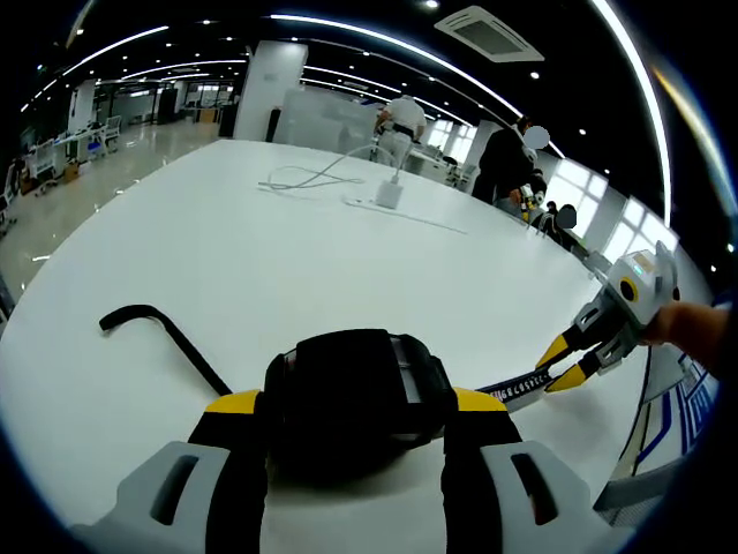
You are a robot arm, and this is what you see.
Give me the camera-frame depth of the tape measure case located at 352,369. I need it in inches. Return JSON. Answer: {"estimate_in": 3.2}
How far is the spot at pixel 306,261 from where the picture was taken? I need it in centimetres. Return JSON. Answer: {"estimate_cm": 27.1}
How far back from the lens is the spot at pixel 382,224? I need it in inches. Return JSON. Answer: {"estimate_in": 16.7}
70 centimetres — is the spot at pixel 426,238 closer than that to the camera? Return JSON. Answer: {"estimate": true}
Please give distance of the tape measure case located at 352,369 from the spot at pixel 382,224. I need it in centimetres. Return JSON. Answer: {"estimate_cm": 37.0}
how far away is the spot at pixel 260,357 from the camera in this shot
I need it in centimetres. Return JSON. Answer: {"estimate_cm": 16.1}
